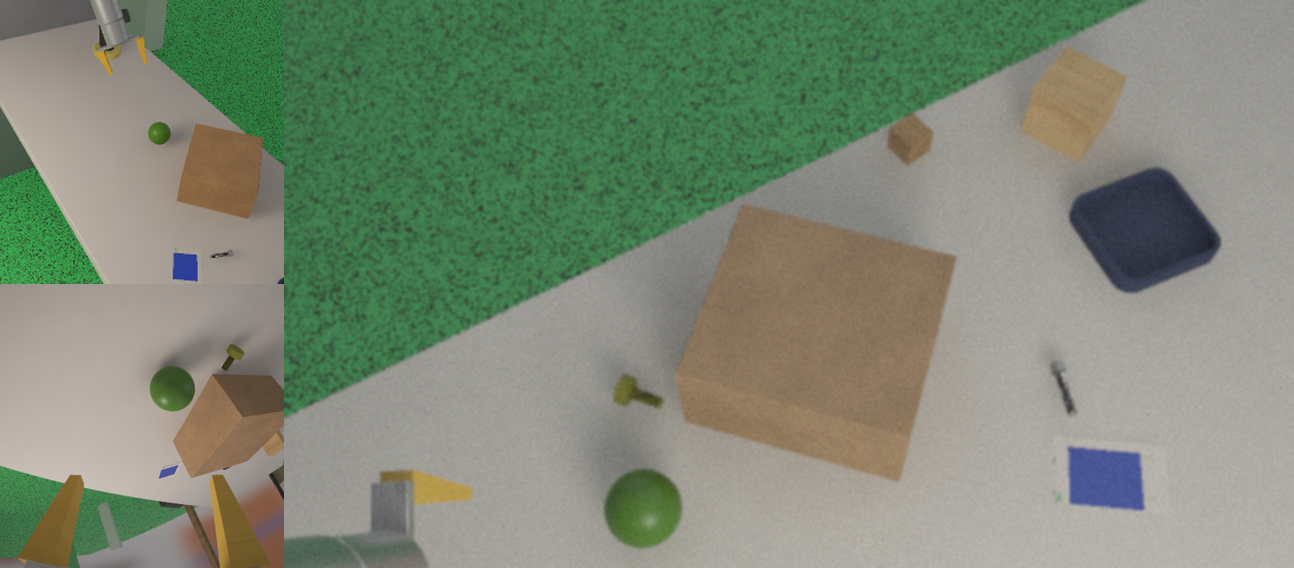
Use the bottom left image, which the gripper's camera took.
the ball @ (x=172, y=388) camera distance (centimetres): 26.7
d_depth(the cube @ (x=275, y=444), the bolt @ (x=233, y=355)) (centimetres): 32.9
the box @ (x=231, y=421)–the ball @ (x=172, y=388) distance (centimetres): 11.0
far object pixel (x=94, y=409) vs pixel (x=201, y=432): pixel (x=201, y=432)
